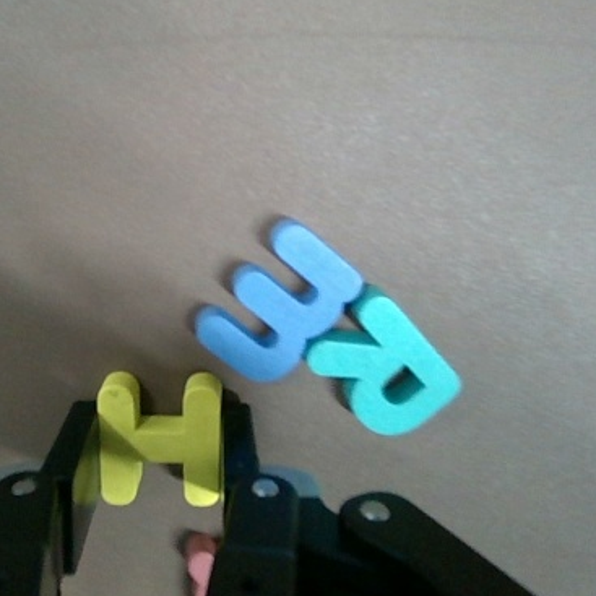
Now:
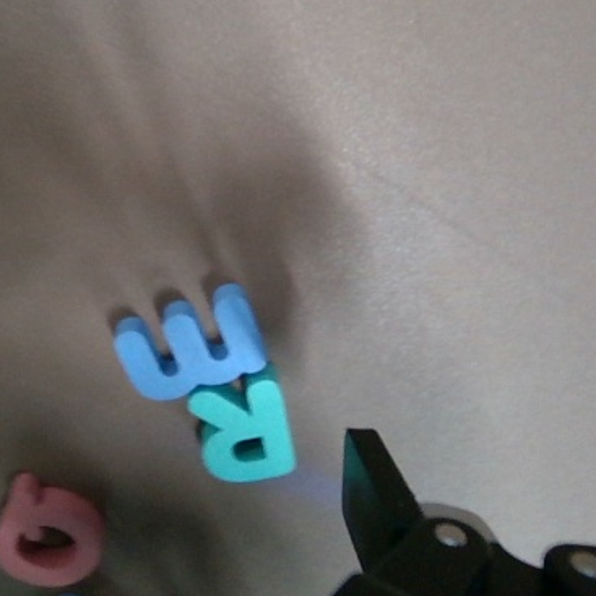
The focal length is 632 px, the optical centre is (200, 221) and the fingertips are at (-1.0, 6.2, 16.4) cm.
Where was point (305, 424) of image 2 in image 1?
[443, 329]
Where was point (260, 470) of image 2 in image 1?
[426, 404]
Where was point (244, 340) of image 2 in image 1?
[325, 268]
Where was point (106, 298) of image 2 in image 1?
[172, 302]
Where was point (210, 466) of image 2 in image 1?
[372, 426]
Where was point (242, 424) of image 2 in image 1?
[377, 360]
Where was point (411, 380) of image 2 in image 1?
[529, 225]
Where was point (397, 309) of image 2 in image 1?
[464, 157]
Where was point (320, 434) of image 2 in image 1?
[467, 333]
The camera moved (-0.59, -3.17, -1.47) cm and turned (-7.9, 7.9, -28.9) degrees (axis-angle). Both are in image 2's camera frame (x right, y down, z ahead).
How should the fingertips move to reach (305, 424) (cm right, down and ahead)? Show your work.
In image 1: (443, 329)
Lens distortion: small
Corrected for the turn = (443, 329) rotated by (7.9, -7.9, 28.9) degrees = (291, 319)
Shift in y = 319 - 424 = -105 px
Pixels from centre = 319 - 221 = 98 px
Depth = (focal length × move down - pixels from centre × move ahead) / shift = (632 × (-3.17) - 98 × (-1.47)) / (-105) = (-2003.44 - (-144.06)) / (-105) = -1859.38 / (-105) = 17.7 cm
Right of the camera = (x - centre x) × depth / focal length = (305 - 200) × 17.7 / 632 = 2.9 cm
Down from the camera = (y - centre y) × depth / focal length = (424 - 221) × 17.7 / 632 = 5.7 cm
Offset = (right, down, depth) - fingertips = (2.9, 5.7, 17.7) - (-1.0, 6.2, 16.4) = (3.9, -0.5, 1.3) cm
Would the fingertips close on that exact spot? maybe
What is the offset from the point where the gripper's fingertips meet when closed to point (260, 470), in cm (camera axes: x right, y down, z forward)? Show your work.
In image 1: (426, 404)
Lens distortion: small
Corrected for the turn = (426, 404) rotated by (7.9, -7.9, 28.9) degrees = (242, 371)
Shift in y = 371 - 470 = -99 px
Pixels from centre = 371 - 221 = 150 px
Depth = (focal length × move down - pixels from centre × move ahead) / shift = (632 × (-3.17) - 150 × (-1.47)) / (-99) = (-2003.44 - (-220.5)) / (-99) = -1782.94 / (-99) = 18.0 cm
Right of the camera = (x - centre x) × depth / focal length = (260 - 200) × 18.0 / 632 = 1.7 cm
Down from the camera = (y - centre y) × depth / focal length = (470 - 221) × 18.0 / 632 = 7.1 cm
Offset = (right, down, depth) - fingertips = (1.7, 7.1, 18.0) - (-1.0, 6.2, 16.4) = (2.7, 0.9, 1.6) cm
Would the fingertips close on that exact spot? maybe
